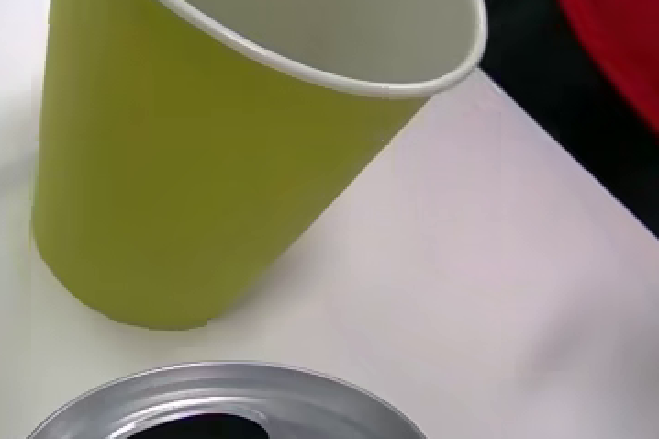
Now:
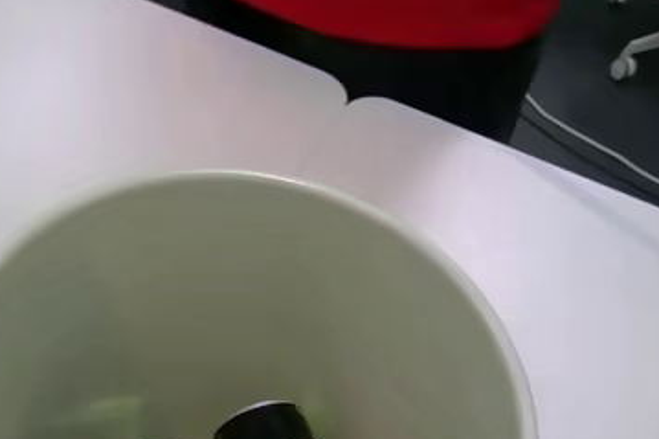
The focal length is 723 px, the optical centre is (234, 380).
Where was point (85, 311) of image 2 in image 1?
out of view
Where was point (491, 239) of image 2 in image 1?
[460, 139]
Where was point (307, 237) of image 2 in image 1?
out of view
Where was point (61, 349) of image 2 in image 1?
out of view
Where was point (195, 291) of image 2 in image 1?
out of view
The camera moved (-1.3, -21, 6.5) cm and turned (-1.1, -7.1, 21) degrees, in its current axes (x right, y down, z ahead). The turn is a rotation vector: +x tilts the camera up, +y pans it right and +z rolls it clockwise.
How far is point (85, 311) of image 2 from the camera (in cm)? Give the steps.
Same point in image 1: out of view, so can't triangulate
Depth by eye ≈ 32.2 cm
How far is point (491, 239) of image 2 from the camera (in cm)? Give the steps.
Same point in image 1: (460, 139)
Lens distortion: small
Corrected for the turn = (460, 139) rotated by (1.1, 7.1, -21) degrees = (452, 29)
Parallax in y = 29 − 239 = -210 px
Pixels from centre = 29 − 380 = -351 px
Depth = (focal length × move down − pixels from centre × move ahead) / parallax = (723 × (-21) − (-351) × 6.5) / (-210) = (-15183 − (-2281.5)) / (-210) = -12901.5 / (-210) = 61.4 cm
